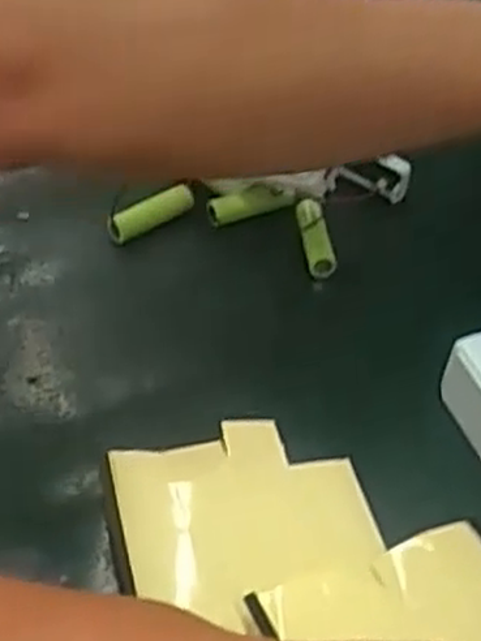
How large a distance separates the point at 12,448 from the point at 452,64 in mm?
260

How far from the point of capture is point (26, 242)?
0.525 meters

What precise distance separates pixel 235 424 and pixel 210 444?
14 millimetres

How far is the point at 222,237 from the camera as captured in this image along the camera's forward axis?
0.539m

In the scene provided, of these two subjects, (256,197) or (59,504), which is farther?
(256,197)

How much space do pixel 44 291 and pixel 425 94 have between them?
203 mm

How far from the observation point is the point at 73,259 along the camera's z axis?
20.18 inches

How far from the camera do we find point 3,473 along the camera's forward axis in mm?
422

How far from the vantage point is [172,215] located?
545mm

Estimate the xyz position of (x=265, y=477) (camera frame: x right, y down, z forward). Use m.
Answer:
(0.011, 0.067, 0.411)

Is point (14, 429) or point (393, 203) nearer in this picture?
point (14, 429)

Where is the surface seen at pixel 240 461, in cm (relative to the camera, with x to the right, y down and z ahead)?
(0.0, 6.1, 41.6)

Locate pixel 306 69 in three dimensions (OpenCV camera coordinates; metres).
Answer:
(0.027, -0.101, 0.413)

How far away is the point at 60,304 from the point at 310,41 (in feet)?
0.573

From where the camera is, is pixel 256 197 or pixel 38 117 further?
pixel 256 197

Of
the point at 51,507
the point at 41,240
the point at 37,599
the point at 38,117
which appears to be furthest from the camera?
the point at 41,240

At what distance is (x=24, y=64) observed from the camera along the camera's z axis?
0.354m

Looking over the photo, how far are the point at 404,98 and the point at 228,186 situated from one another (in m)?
0.133

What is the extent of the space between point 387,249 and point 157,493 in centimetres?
21.5

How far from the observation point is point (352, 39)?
41.8 centimetres

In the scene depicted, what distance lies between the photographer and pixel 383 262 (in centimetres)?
53.8

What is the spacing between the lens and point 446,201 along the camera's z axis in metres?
0.563

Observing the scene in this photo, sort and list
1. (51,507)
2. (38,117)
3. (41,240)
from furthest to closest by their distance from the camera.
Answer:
1. (41,240)
2. (51,507)
3. (38,117)
